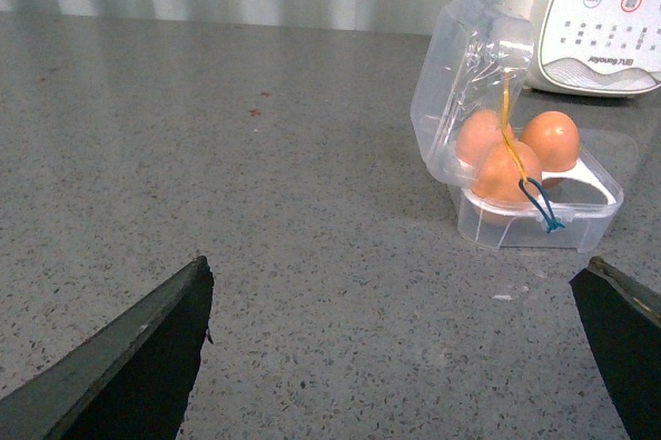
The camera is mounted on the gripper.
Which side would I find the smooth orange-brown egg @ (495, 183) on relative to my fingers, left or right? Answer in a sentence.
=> For alignment with the smooth orange-brown egg @ (495, 183), the direction of travel is right.
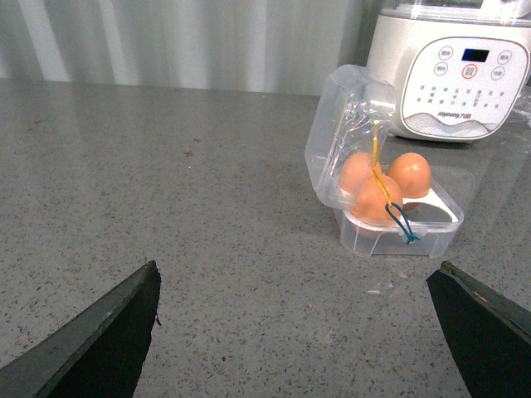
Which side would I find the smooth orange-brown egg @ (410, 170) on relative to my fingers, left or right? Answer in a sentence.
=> For alignment with the smooth orange-brown egg @ (410, 170), the direction of travel is right.
